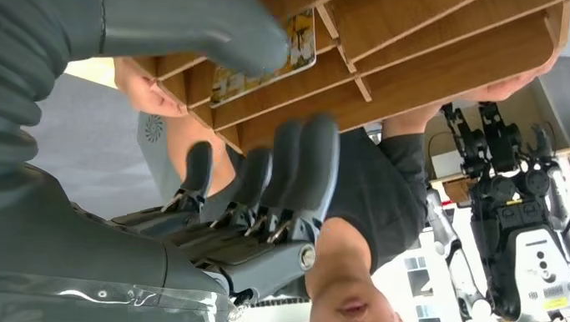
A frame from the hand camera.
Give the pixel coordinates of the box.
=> (444,37)
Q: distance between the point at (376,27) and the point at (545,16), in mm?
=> It comes to 90 mm.
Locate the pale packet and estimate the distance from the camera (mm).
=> I don't see any pale packet in this image.
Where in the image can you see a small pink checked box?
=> I can't see the small pink checked box here.
